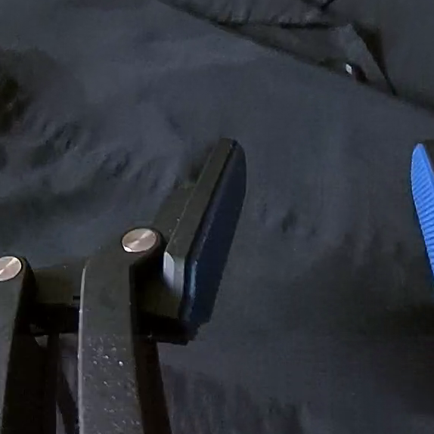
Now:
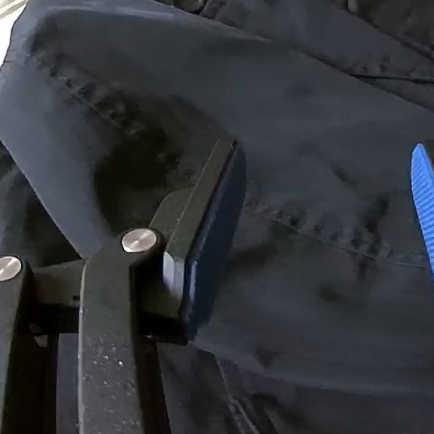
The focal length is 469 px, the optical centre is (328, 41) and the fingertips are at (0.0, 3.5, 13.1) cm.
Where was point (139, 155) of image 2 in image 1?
out of view
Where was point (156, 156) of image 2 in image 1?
[6, 106]
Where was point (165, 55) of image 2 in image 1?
[28, 11]
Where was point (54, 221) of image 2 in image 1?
out of view
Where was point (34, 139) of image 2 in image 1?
out of view
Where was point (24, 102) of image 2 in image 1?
out of view
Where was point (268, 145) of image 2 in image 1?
[110, 93]
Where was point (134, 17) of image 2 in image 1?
out of view
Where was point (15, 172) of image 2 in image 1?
out of view
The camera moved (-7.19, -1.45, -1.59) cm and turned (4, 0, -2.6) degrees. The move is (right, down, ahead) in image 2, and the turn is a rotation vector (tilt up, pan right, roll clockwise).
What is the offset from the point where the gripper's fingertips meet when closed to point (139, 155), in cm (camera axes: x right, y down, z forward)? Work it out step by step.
Same point in image 1: out of view, so can't triangulate
Depth by eye ≈ 18.2 cm
Right of the camera ≈ -8.0 cm
Down from the camera ≈ 4.8 cm
Offset = (right, down, depth) − fingertips = (-8.0, 4.8, 18.2) − (0.0, 3.5, 13.1) = (-8.0, 1.3, 5.1) cm
Is that point where the fingertips would close? no
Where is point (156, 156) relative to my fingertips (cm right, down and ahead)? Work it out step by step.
Same point in image 1: (6, 106)
Lens distortion: too large to triangulate
Depth by eye ≈ 18.6 cm
Right of the camera ≈ -7.3 cm
Down from the camera ≈ 4.9 cm
Offset = (right, down, depth) − fingertips = (-7.3, 4.9, 18.6) − (0.0, 3.5, 13.1) = (-7.3, 1.4, 5.5) cm
Is that point where the fingertips would close? no
